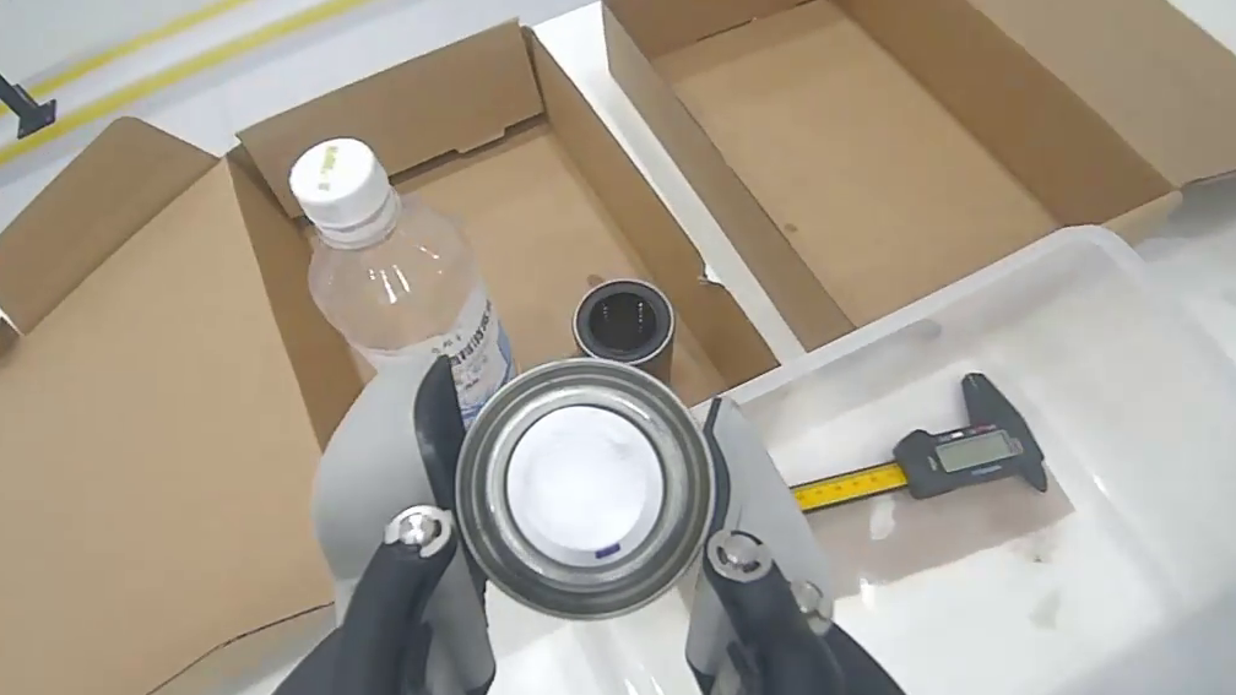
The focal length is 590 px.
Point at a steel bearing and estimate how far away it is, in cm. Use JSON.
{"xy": [481, 487], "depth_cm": 10.7}
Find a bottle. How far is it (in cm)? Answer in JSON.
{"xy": [400, 272], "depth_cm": 22.1}
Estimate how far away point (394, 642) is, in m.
0.08
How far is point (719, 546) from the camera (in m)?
0.10
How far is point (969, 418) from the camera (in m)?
0.33
